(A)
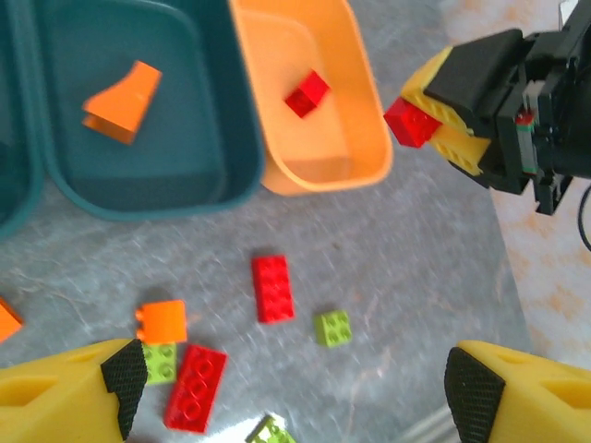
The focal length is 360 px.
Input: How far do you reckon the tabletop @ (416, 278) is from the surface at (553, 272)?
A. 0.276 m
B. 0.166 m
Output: A
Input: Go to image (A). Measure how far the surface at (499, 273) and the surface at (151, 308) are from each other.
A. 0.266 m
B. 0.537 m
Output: B
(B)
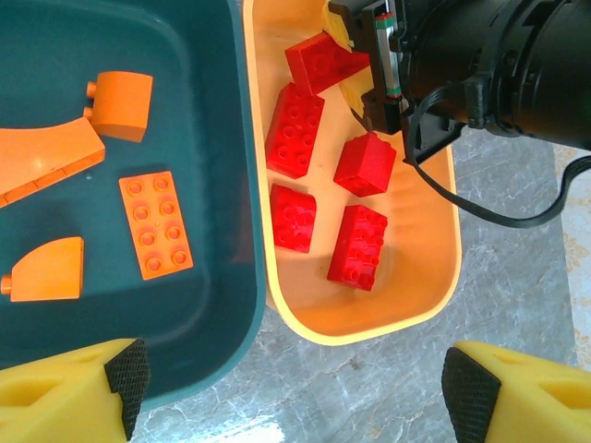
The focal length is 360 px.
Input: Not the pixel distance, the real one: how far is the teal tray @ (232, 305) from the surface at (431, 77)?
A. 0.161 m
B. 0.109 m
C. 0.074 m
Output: A
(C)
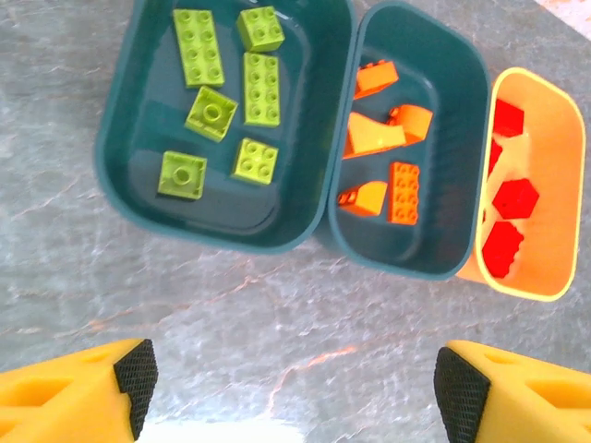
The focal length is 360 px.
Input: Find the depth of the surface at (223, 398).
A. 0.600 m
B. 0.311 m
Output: B
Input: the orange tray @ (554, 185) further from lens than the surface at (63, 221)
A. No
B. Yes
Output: B
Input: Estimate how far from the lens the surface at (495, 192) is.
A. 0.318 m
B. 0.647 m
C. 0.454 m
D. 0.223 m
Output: C
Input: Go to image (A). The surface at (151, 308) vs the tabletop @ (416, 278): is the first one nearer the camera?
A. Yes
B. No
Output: A
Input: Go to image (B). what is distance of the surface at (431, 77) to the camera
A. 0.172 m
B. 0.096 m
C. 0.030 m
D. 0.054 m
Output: A
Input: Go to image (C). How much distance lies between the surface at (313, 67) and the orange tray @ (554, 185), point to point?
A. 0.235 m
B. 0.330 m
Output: B
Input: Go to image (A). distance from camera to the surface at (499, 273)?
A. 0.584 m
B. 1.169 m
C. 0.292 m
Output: A
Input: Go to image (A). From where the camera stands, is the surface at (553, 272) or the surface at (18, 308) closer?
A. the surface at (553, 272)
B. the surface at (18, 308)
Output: B
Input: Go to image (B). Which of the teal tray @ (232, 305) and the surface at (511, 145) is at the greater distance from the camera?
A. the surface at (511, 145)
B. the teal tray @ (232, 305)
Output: A
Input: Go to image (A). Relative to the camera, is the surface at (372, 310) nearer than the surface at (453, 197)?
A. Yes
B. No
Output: A
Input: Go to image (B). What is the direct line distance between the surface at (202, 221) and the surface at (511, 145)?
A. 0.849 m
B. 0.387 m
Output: B
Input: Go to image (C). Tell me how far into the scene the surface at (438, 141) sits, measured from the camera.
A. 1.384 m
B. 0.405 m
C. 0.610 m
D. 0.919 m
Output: B
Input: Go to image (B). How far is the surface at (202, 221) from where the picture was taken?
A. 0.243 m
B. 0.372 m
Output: A
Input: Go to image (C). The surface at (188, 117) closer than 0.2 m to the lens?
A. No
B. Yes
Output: A
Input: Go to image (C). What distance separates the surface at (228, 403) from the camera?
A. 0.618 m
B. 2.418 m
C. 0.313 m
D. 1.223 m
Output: C
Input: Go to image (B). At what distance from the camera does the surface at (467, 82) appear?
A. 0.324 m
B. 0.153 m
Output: B
